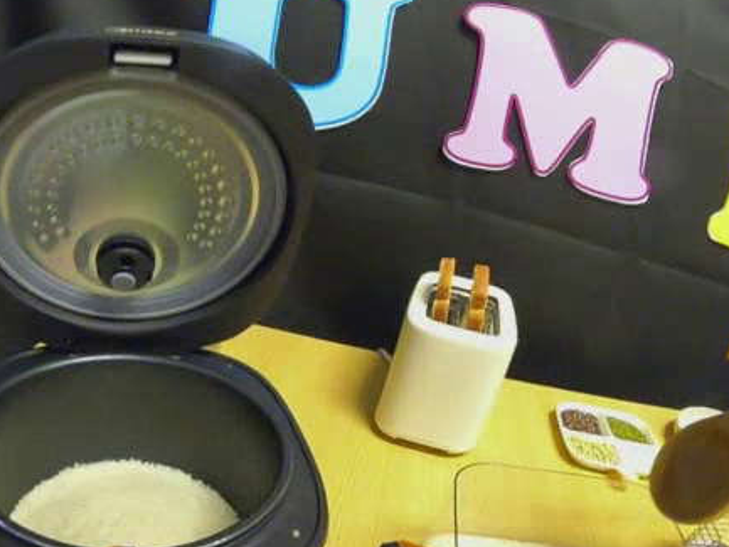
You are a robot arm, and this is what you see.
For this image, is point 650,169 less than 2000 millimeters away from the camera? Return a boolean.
true
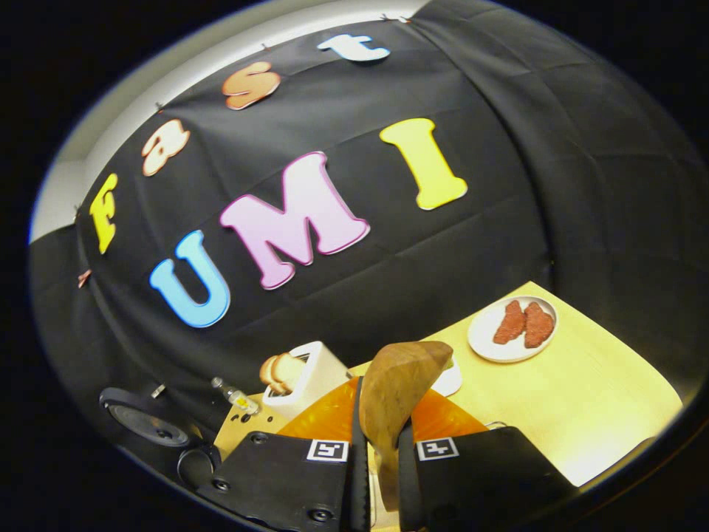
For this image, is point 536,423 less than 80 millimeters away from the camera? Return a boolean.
false
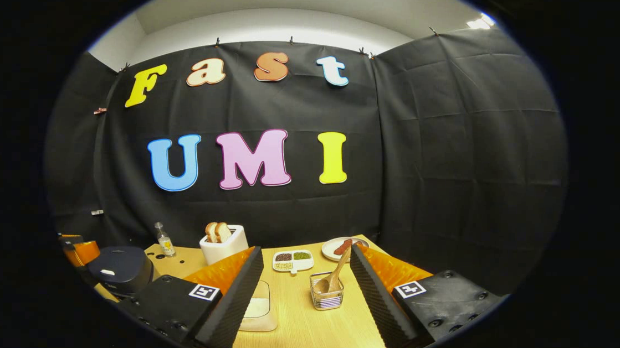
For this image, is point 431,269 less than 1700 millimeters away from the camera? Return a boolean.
true
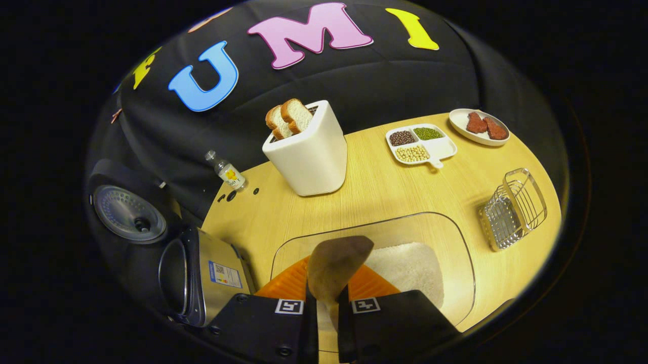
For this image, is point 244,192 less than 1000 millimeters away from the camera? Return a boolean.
true
